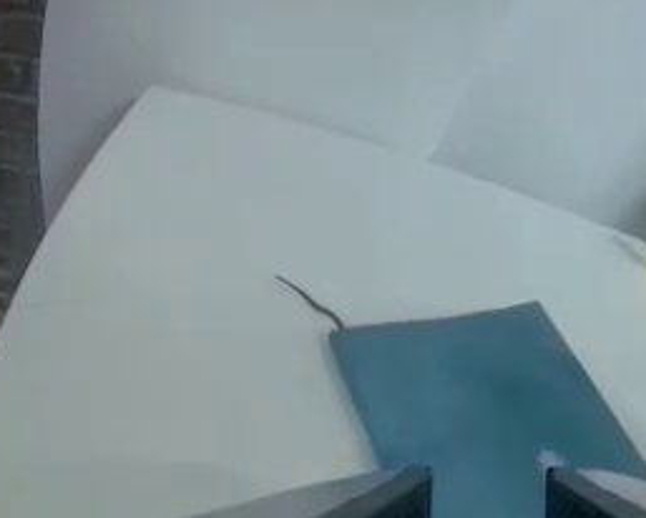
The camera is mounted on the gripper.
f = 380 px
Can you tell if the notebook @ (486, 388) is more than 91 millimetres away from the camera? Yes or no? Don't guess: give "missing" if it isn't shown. Yes.
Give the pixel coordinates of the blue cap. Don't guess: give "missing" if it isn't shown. missing
